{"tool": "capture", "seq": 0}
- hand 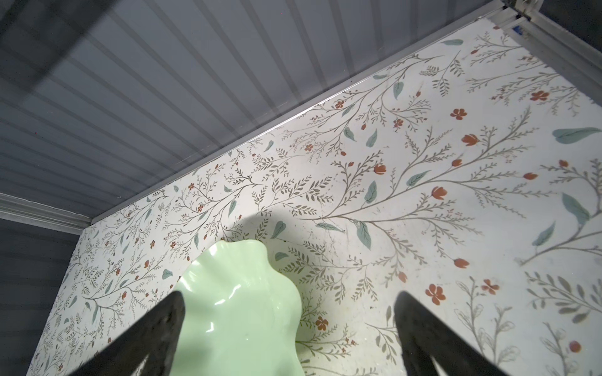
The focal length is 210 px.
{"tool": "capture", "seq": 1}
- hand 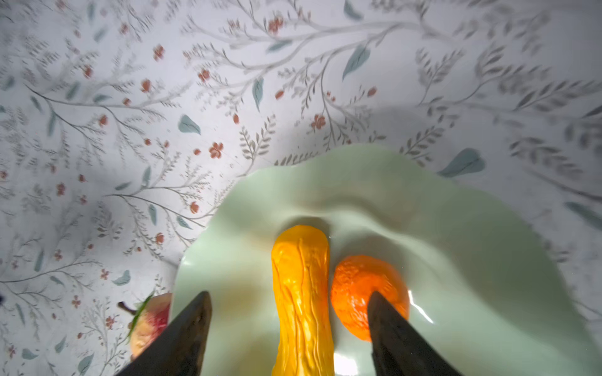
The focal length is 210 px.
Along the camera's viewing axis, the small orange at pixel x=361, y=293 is 13cm out.
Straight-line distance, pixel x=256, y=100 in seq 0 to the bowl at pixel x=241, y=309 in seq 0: 36cm.
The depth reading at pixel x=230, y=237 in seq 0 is 38cm.
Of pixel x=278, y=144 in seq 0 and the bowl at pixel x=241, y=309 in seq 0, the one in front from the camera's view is the bowl at pixel x=241, y=309 in seq 0.
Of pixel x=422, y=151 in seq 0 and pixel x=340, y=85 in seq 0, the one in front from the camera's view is pixel x=422, y=151 in seq 0.
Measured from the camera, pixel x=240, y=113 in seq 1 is 22cm away.
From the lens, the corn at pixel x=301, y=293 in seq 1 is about 14cm away.
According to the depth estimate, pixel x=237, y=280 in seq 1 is 17cm from the camera.
